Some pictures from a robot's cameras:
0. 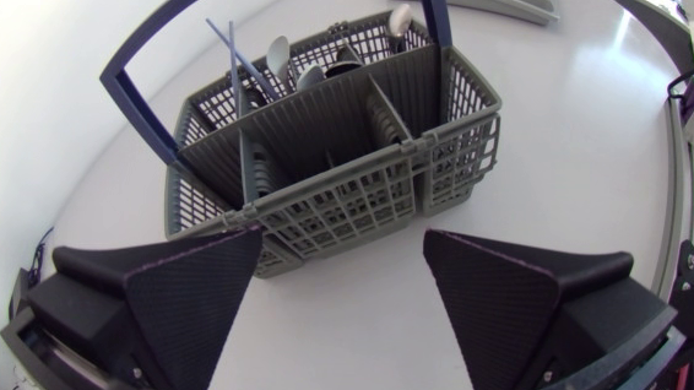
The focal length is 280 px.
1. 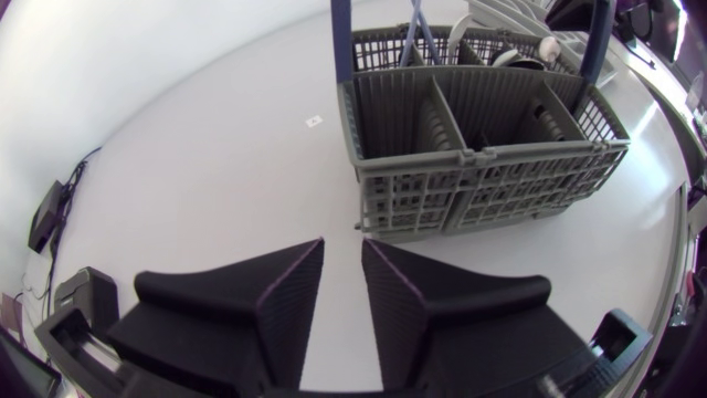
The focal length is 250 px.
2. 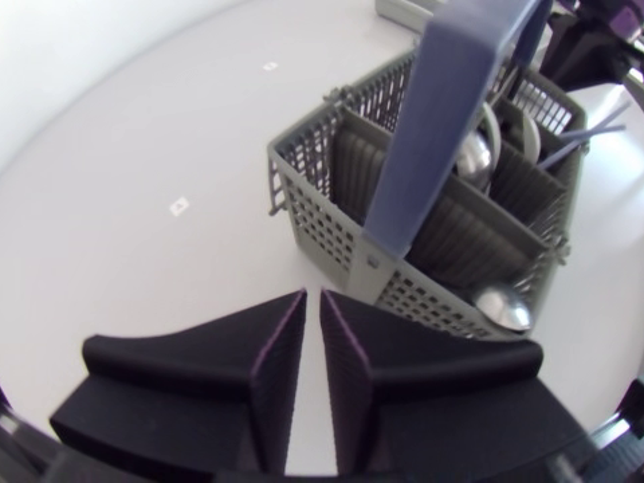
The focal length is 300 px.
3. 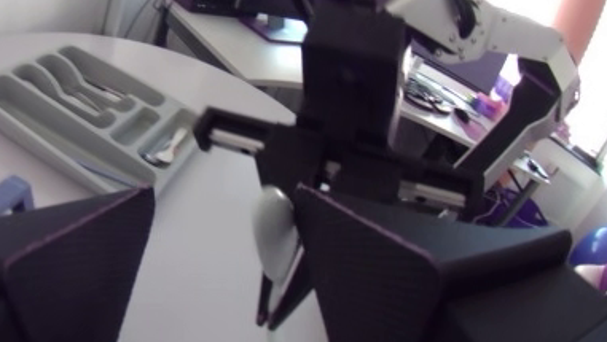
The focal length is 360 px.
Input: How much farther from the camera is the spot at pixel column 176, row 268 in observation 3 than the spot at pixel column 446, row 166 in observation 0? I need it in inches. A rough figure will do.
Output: 10 inches.
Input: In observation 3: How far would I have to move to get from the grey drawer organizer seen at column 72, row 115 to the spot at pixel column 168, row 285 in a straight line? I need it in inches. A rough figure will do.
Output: 12 inches.
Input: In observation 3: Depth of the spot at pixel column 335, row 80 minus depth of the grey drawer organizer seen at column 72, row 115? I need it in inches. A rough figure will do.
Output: -12 inches.
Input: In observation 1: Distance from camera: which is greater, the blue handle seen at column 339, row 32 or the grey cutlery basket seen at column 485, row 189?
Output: The grey cutlery basket.
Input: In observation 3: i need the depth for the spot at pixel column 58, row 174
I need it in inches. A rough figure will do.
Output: 17 inches.
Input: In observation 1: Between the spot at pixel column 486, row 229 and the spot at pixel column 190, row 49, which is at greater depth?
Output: The spot at pixel column 190, row 49.
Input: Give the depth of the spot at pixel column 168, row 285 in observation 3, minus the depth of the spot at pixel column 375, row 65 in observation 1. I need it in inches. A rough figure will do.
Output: 7 inches.
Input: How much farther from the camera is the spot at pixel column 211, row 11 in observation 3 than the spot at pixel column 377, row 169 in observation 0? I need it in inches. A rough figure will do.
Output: 45 inches.
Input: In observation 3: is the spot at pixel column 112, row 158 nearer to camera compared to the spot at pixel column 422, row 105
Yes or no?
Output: Yes.
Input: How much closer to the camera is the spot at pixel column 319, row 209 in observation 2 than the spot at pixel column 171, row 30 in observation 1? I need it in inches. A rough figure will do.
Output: 9 inches.
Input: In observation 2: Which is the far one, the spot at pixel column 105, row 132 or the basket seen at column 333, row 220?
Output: The spot at pixel column 105, row 132.
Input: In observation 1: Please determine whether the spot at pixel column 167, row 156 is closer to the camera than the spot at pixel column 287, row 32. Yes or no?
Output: Yes.
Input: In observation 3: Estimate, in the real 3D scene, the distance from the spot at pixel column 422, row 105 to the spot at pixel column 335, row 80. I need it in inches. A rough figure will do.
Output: 57 inches.
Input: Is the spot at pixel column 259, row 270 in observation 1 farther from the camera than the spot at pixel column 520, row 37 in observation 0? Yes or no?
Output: No.
